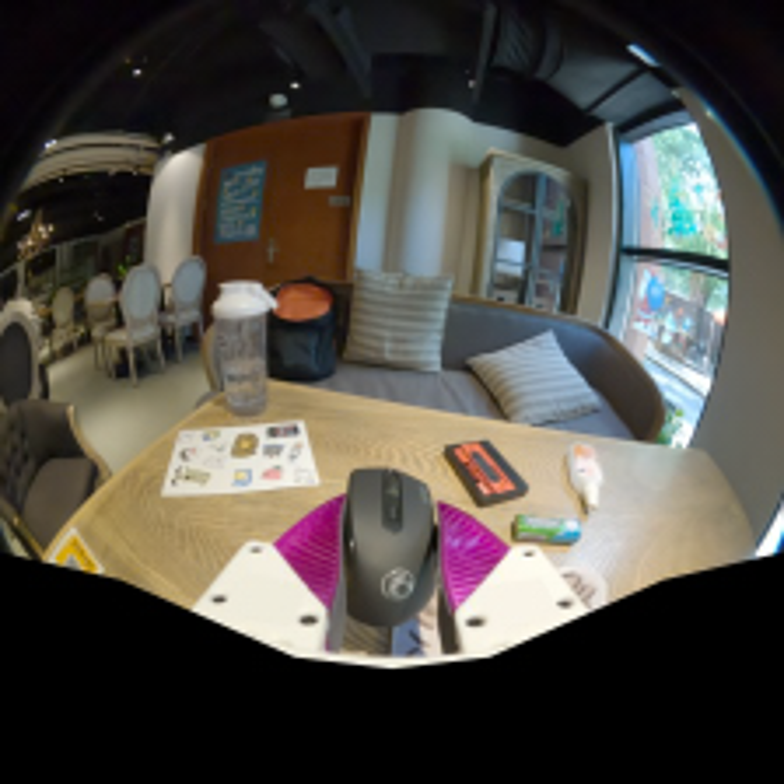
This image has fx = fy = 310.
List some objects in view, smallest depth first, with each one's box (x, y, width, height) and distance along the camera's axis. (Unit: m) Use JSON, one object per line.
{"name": "green battery", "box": [511, 514, 70, 32], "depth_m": 0.302}
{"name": "white glue bottle", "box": [567, 444, 35, 67], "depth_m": 0.382}
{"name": "sticker sheet", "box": [161, 420, 157, 77], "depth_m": 0.402}
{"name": "clear plastic water bottle", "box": [214, 280, 62, 136], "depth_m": 0.403}
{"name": "black and red cassette tape", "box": [444, 441, 84, 67], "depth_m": 0.405}
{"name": "grey sofa", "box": [203, 284, 462, 157], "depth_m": 0.991}
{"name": "striped pillow", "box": [466, 332, 136, 92], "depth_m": 1.107}
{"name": "black bag", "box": [270, 276, 66, 106], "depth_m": 1.171}
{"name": "striped pillow", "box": [343, 270, 109, 101], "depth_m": 1.297}
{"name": "wooden display cabinet", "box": [472, 150, 116, 165], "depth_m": 1.870}
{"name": "white chair", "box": [161, 256, 45, 104], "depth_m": 2.487}

